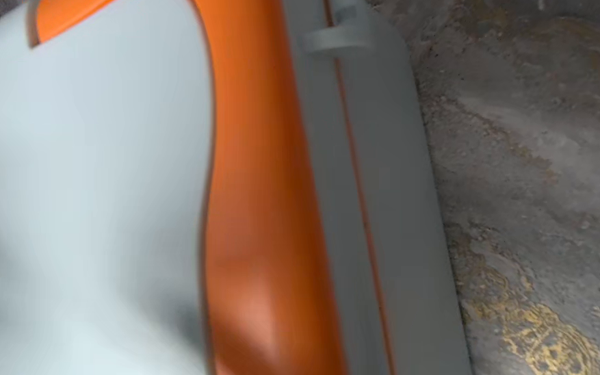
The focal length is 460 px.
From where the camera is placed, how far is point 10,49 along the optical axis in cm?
13.1

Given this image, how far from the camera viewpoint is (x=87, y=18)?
4.54 inches

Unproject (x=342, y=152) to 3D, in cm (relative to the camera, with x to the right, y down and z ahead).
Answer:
(1.0, -0.8, 11.7)

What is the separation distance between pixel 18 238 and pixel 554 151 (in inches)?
8.43

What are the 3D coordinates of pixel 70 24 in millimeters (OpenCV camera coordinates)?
(-64, -42, 118)

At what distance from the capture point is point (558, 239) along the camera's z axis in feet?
0.70

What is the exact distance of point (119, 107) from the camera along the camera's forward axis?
11.4 cm

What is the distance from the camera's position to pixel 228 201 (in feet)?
0.34

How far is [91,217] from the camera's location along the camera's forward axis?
0.12m

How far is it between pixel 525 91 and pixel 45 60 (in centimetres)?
19.5

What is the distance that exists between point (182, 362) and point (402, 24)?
0.608 feet

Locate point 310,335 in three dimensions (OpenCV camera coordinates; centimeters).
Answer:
(0.1, 2.9, 10.1)

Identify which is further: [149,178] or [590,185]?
[590,185]

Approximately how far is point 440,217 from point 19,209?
184mm

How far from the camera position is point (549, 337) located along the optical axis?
0.721 feet

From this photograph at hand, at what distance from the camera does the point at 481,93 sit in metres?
0.22

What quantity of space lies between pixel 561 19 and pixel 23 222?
224 mm

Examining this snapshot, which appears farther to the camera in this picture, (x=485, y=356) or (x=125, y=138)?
(x=485, y=356)

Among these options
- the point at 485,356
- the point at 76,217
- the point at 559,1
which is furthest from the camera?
the point at 485,356

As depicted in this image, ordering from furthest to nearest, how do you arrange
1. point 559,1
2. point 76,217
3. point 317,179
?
1. point 559,1
2. point 76,217
3. point 317,179

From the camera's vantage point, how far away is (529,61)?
0.697 feet

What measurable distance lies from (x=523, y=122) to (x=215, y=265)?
16.7 centimetres
